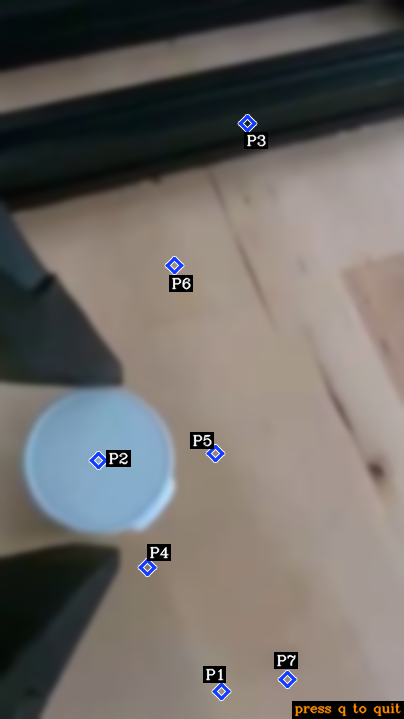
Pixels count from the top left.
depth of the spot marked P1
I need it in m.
Approximately 0.144m.

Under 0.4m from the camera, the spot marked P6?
yes

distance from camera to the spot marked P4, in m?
Approximately 0.153m.

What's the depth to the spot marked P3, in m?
Maybe 0.193m.

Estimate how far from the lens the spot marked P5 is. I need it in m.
About 0.167m.

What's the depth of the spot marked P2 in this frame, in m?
Looks like 0.101m.

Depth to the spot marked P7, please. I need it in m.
The depth is 0.148m.

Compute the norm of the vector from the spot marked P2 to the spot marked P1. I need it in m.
Looks like 0.087m.

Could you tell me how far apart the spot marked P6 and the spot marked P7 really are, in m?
I'd say 0.129m.

